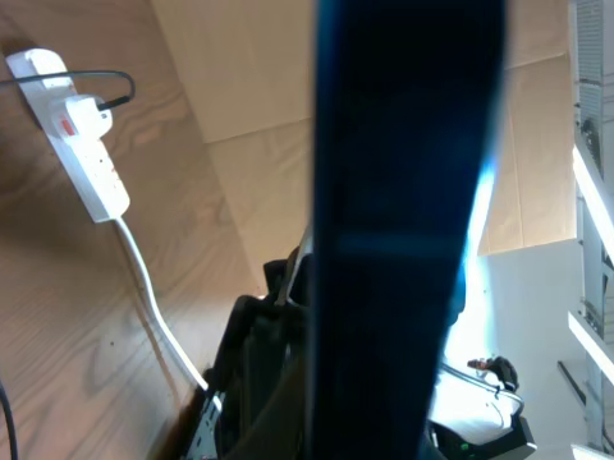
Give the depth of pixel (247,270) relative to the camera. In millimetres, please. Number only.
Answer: 1044
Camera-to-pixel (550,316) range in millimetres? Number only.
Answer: 3745
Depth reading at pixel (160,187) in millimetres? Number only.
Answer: 732
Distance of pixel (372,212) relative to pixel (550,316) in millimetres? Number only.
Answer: 4435
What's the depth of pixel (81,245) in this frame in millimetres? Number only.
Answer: 522
